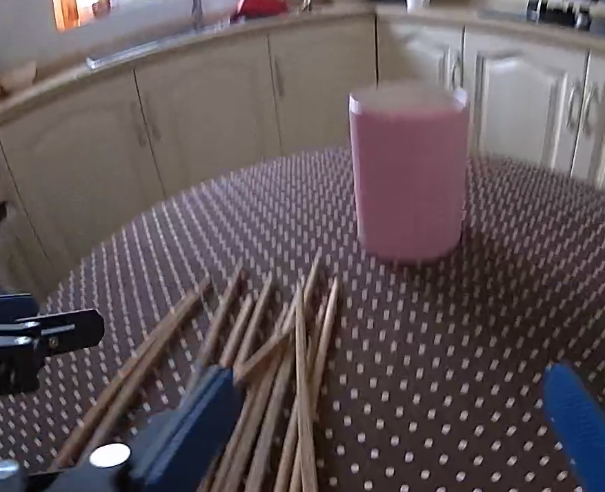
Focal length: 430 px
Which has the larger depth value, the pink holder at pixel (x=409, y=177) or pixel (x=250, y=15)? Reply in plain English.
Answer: Ranking the pink holder at pixel (x=409, y=177) and pixel (x=250, y=15) by depth, the farther comes out as pixel (x=250, y=15).
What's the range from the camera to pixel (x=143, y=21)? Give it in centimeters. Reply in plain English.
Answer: Looking through the camera, pixel (x=143, y=21) is about 145.6 cm away.
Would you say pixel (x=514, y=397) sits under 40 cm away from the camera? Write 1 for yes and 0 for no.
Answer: 1
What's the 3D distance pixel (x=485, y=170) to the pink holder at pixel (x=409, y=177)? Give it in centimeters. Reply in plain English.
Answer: A string stretched from pixel (x=485, y=170) to the pink holder at pixel (x=409, y=177) would measure 17.5 cm.
